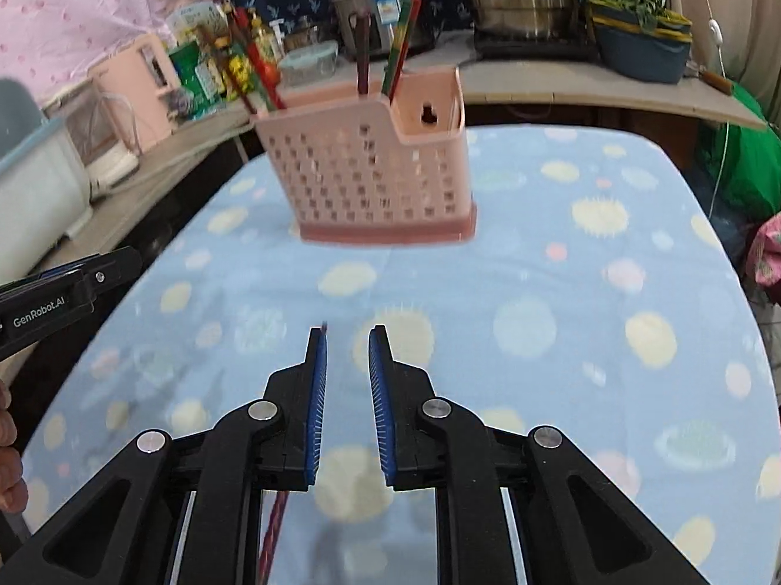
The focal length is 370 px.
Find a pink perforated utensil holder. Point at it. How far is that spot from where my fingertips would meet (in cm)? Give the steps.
Where the fingertips would meet: at (348, 350), depth ≈ 12.9 cm
Pink perforated utensil holder: at (367, 169), depth ≈ 30.3 cm
Ahead = object depth - fingertip depth = 30.3 - 12.9 = 17.4 cm
Right of the fingertips ≈ 1.7 cm
Down from the fingertips ≈ -10.5 cm
Total distance = sqrt(ahead^2 + right^2 + down^2) = sqrt(17.4^2 + 1.7^2 + (-10.5)^2) = 20.4 cm
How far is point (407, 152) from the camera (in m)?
0.281
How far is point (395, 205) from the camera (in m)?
0.321
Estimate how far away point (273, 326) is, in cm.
31.1
